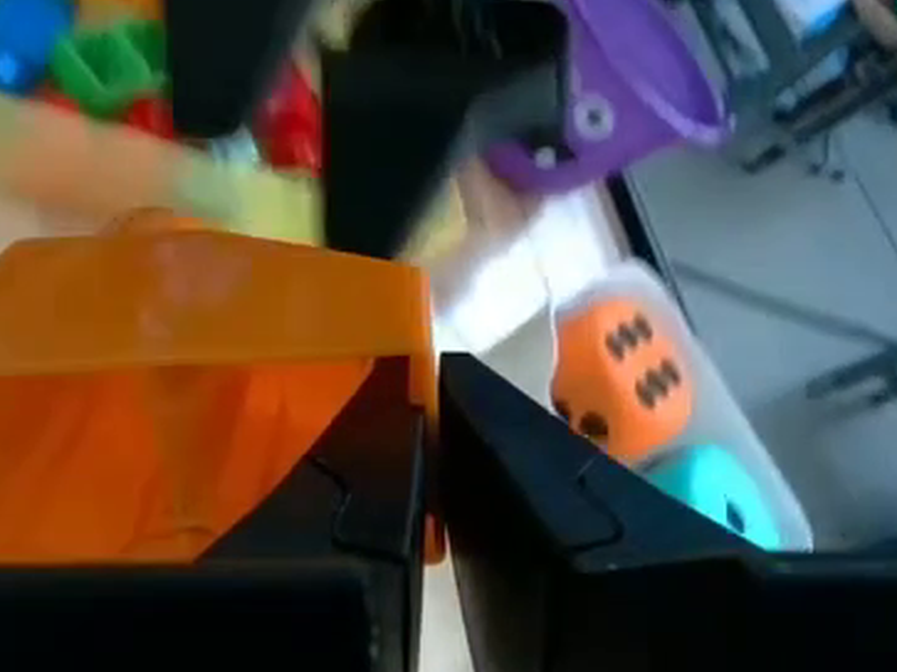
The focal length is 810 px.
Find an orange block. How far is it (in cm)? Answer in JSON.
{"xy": [621, 381], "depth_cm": 41.3}
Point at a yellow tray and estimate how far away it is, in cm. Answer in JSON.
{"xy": [87, 169], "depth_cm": 33.2}
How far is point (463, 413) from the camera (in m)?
0.086
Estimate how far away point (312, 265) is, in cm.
10.4
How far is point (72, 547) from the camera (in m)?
0.112
